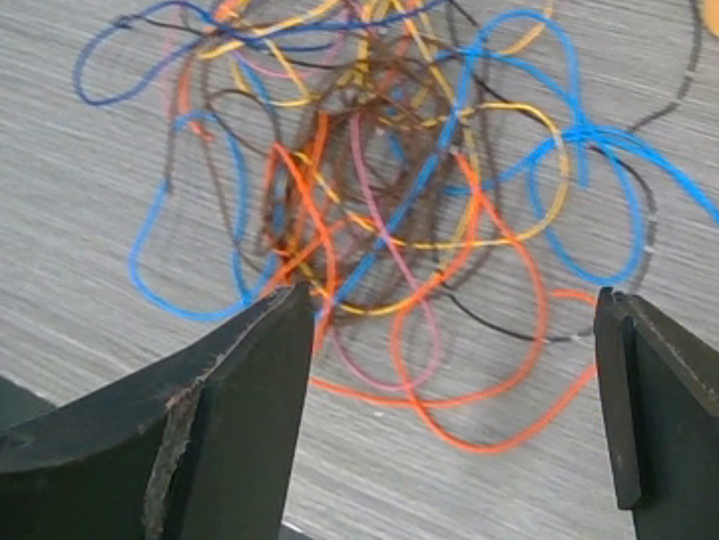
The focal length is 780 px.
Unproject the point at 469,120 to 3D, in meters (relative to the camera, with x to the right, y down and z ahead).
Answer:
(0.049, -0.066, 0.340)

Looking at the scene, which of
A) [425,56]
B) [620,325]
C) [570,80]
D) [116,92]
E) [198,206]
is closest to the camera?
[620,325]

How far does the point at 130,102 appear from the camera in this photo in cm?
40.3

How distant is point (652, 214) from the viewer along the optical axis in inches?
12.07

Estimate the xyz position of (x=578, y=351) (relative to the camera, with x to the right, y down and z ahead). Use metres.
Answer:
(0.089, 0.033, 0.310)

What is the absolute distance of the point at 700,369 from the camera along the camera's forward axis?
0.098 metres

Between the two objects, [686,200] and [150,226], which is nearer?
[686,200]

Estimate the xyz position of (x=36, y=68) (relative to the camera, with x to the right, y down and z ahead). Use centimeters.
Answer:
(-16.7, -10.6, 42.6)

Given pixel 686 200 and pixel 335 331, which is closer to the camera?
pixel 686 200

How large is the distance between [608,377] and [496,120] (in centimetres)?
21.1

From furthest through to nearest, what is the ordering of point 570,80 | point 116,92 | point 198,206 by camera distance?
1. point 116,92
2. point 198,206
3. point 570,80

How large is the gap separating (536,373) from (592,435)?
0.033m

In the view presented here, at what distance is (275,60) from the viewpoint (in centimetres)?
37.9

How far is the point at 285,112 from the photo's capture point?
1.223 feet

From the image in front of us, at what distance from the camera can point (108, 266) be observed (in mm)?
392

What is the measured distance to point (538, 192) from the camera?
0.325m

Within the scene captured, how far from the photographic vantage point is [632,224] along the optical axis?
12.21 inches

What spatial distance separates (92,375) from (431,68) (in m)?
0.211

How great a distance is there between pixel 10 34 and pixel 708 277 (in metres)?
0.376

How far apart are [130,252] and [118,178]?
0.126ft

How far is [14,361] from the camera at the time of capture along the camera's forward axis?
400 millimetres

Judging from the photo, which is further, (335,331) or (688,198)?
(335,331)

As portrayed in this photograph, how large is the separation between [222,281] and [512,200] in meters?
0.138
